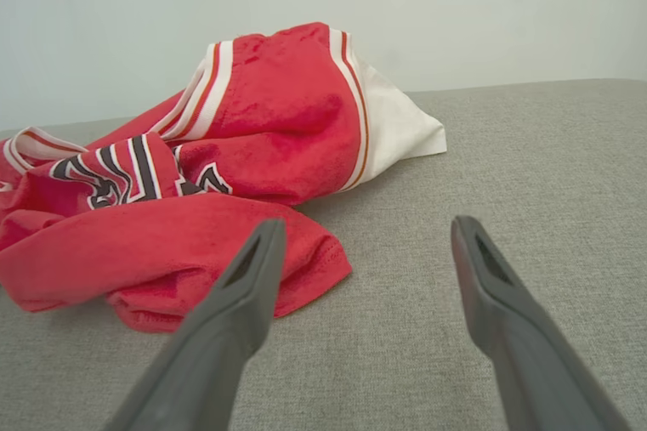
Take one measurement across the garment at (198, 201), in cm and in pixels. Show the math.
Real span ≈ 26.0 cm
Edges: (5, 289), (414, 104)
Span in the image = √((414 - 5)² + (289 - 104)²) = 449 px
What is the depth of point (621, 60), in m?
0.642
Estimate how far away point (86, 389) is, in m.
0.196
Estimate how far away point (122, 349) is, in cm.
21.0
